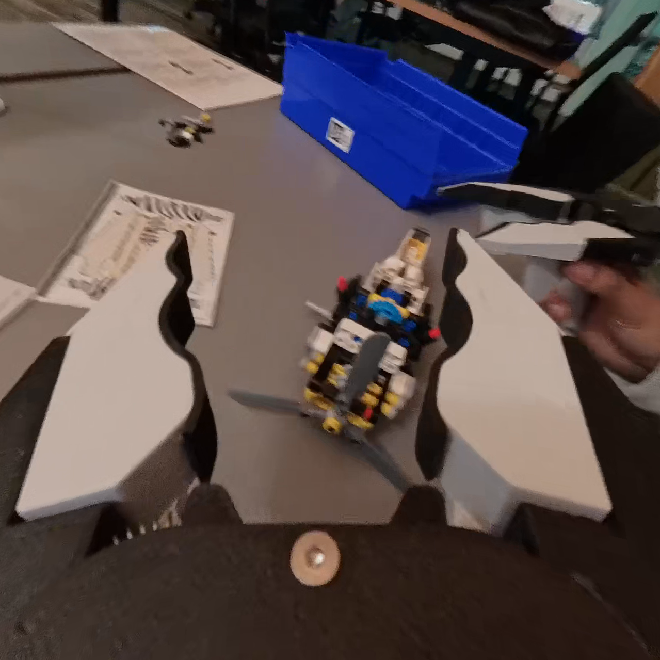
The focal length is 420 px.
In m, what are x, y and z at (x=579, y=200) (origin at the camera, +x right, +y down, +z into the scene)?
(0.191, -0.102, 0.313)

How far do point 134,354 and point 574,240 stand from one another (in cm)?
26.3

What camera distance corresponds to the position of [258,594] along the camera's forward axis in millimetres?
51

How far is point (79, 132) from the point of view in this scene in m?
0.378

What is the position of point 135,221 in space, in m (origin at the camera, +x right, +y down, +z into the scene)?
(-0.156, -0.089, 0.320)

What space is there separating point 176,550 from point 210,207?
0.353 meters

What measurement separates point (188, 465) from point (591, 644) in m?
0.057

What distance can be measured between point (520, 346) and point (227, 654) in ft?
0.235

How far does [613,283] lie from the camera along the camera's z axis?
0.921ft

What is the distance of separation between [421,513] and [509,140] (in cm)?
61.3

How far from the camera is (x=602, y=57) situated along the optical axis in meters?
1.623

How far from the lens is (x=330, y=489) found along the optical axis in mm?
232

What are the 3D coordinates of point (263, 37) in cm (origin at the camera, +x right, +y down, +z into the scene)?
(-36.1, -157.1, 202.1)

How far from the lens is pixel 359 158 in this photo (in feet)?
1.630

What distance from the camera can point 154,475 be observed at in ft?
0.220

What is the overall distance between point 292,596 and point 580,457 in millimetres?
48

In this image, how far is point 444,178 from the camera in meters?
0.453

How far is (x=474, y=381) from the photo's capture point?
0.267 feet
